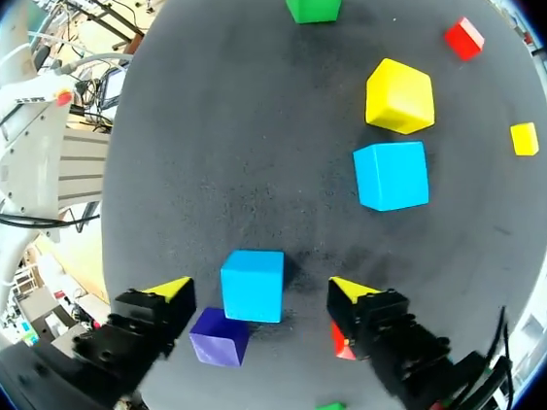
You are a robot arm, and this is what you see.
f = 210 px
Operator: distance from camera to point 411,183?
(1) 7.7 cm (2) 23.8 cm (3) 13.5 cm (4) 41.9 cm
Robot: (1)
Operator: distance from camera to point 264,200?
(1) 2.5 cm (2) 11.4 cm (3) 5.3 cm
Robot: (2)
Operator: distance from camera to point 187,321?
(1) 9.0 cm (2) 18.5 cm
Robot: (1)
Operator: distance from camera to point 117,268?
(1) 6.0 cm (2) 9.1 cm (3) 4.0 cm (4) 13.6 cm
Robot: (4)
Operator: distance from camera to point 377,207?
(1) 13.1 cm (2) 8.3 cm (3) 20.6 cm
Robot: (2)
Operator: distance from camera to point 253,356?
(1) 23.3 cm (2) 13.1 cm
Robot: (2)
